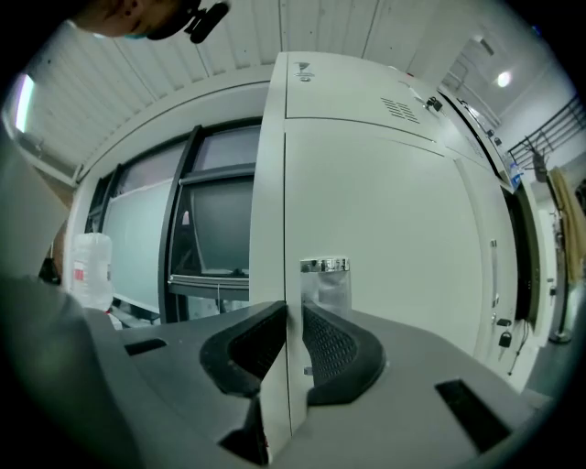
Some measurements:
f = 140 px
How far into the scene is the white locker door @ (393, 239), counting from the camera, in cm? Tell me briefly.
In camera coordinates, the white locker door @ (393, 239) has a depth of 12.0 centimeters.

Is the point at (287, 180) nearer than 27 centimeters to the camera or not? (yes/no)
Yes.

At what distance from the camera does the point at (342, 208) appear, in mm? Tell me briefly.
In camera coordinates, the point at (342, 208) has a depth of 128 millimeters.

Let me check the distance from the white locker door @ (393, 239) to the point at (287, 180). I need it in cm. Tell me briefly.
The Euclidean distance from the white locker door @ (393, 239) to the point at (287, 180) measures 12.0 centimeters.

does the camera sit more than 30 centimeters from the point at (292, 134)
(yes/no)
No.

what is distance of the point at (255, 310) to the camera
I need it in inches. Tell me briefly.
The estimated depth of the point at (255, 310) from the camera is 3.4 inches.

